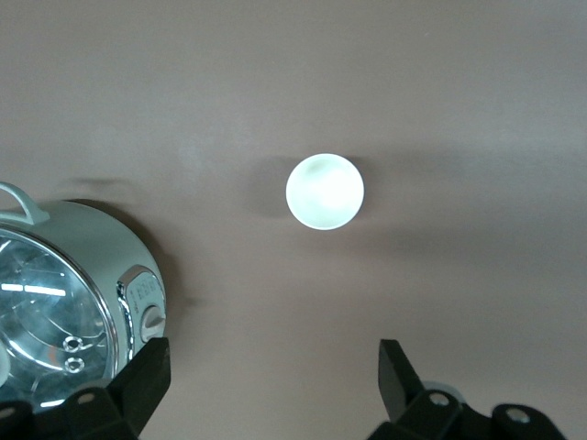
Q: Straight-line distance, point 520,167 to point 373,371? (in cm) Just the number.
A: 32.1
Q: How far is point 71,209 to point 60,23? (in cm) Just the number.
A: 22.1
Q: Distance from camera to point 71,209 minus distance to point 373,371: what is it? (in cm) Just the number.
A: -8.3
